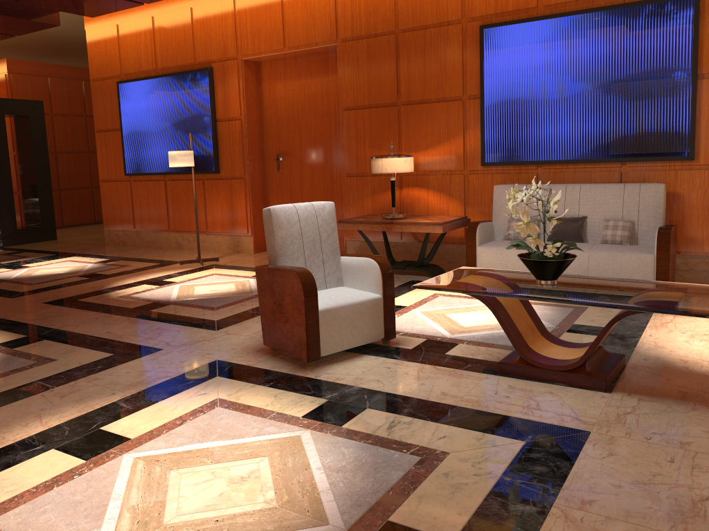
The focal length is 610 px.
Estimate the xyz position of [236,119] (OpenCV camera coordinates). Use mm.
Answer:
(-1613, -1665, 8380)

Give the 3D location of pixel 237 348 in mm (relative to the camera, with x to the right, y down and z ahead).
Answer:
(-794, 735, 4174)

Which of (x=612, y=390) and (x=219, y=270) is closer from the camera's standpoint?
(x=612, y=390)

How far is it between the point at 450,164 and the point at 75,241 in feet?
23.9

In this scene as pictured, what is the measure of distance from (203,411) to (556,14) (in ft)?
16.4

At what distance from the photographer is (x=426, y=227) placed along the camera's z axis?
6077 millimetres

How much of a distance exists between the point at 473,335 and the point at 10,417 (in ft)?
9.32

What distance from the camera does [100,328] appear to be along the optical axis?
15.9 feet

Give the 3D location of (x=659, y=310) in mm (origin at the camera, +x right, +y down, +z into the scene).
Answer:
(1436, 326, 2888)

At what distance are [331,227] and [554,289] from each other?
1.59 meters

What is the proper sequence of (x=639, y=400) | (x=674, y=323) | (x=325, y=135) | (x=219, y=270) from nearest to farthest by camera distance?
(x=639, y=400) < (x=674, y=323) < (x=219, y=270) < (x=325, y=135)

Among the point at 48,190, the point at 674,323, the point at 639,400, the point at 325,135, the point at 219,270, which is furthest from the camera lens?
the point at 48,190

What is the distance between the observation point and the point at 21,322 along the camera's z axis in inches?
202

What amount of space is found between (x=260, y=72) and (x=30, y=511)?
7069mm

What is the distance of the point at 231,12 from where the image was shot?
26.7 ft

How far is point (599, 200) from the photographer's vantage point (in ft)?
18.9

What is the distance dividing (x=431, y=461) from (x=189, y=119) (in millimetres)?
7270

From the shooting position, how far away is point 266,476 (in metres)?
2.46

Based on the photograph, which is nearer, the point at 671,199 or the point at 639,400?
the point at 639,400

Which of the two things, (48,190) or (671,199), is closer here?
(671,199)

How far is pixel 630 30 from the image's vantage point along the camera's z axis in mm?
5638

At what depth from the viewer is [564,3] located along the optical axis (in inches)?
235

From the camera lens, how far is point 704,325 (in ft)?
14.2
